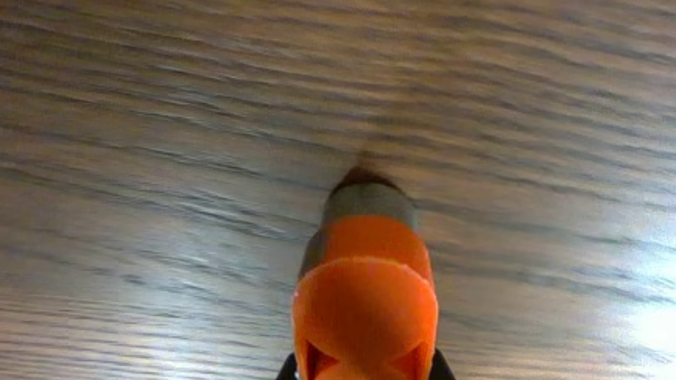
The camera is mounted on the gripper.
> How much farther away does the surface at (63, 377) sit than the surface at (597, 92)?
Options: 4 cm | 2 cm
4 cm
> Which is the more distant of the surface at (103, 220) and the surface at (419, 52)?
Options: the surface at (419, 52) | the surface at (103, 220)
the surface at (103, 220)
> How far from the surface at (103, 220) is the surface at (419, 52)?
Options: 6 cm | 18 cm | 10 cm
6 cm
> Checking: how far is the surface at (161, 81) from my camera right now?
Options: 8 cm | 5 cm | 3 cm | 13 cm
8 cm
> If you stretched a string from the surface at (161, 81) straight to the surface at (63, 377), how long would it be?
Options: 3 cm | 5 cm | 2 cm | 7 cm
7 cm
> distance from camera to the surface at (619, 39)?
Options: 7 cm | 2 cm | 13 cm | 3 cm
7 cm
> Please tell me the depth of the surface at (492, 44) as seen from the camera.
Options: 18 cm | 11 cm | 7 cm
7 cm
